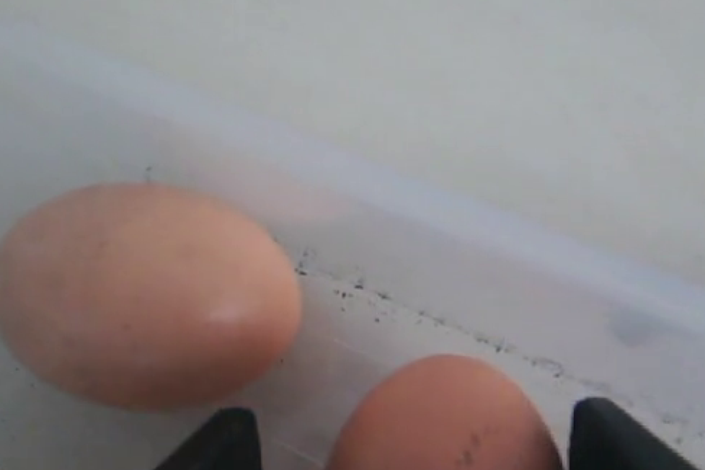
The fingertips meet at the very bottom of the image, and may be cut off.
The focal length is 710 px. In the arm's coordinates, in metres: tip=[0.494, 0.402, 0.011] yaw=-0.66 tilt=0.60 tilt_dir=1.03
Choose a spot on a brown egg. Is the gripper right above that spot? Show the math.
Brown egg: pixel (142, 294)
Where the gripper would land: (413, 458)
Error right in the picture ≈ -0.046 m
Error up in the picture ≈ 0.026 m
Picture right, in the arm's axes = (cos(yaw), sin(yaw)) = (cos(-0.66), sin(-0.66)) = (0.790, -0.613)
Picture up, in the arm's axes = (-sin(yaw), cos(yaw)) = (0.613, 0.790)
Move = error right · picture right + error up · picture up = -0.046 · (0.790, -0.613) + 0.026 · (0.613, 0.790) = (-0.020, 0.049) m
New position = tip + move = (0.494, 0.402) + (-0.020, 0.049) = (0.474, 0.451) m
Length of the move = √((-0.020)² + 0.049²) = 0.053 m
Lined up (within 0.02 m)? 0.053 ≥ 0.02, so no
